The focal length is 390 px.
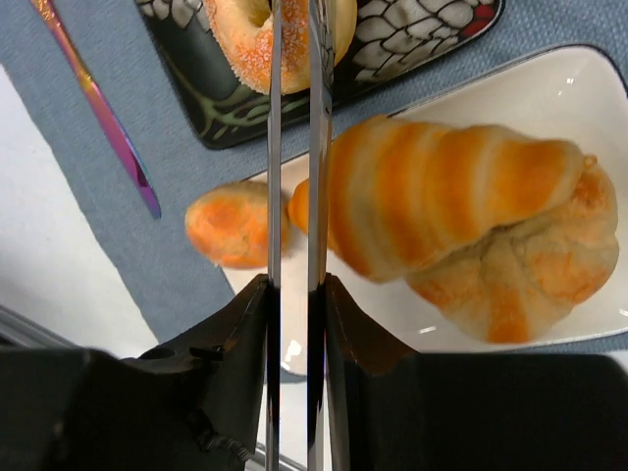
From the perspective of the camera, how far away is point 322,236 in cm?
15.1

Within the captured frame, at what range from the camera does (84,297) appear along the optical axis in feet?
1.338

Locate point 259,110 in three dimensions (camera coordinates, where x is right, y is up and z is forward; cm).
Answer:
(-3.4, 8.2, 24.1)

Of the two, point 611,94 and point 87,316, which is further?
point 87,316

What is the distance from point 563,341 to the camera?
221mm

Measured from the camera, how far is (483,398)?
31mm

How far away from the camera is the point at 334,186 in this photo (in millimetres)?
180

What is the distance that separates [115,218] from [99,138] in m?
0.069

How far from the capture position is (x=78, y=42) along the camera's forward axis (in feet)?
0.941

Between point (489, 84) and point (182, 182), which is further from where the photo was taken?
point (182, 182)

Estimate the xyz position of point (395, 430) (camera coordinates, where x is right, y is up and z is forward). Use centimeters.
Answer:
(0.8, -1.9, 3.9)

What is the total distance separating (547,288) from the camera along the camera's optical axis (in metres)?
0.185

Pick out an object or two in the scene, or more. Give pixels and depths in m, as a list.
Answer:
- rolls [451, 201]: 0.159 m
- small bun [231, 224]: 0.229 m
- dish [549, 88]: 0.175 m

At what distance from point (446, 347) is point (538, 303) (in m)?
0.081

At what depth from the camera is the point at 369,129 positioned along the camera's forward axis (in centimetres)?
18.4

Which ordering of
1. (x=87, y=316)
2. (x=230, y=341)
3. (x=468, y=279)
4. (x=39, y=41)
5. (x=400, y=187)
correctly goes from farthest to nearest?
(x=87, y=316) > (x=39, y=41) > (x=468, y=279) > (x=400, y=187) > (x=230, y=341)

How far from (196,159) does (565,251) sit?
0.797 feet

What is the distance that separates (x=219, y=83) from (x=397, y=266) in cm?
16.4
